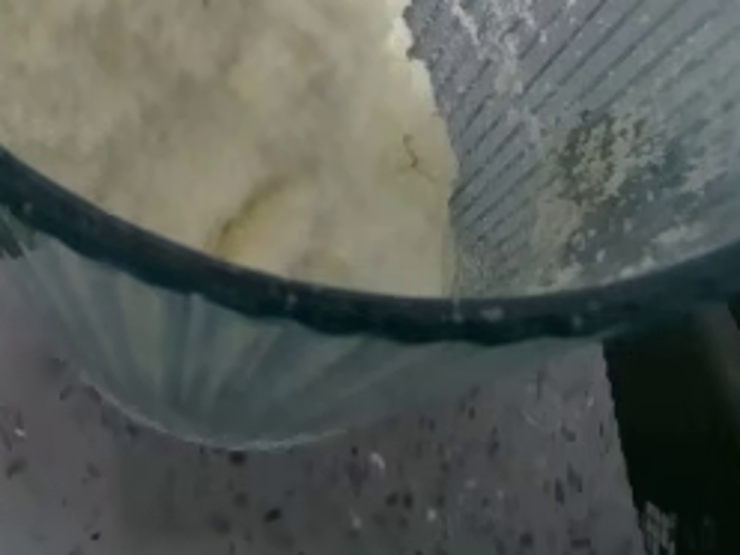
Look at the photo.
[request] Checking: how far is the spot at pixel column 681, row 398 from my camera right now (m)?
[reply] 0.101 m
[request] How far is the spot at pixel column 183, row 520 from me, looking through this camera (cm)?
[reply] 18.5 cm
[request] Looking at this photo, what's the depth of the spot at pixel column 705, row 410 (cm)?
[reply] 9.6 cm
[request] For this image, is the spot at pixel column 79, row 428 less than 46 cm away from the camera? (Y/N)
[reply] Y
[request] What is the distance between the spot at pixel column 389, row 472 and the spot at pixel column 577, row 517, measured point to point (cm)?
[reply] 3.8 cm
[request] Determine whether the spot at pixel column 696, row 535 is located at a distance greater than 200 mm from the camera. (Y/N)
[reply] N
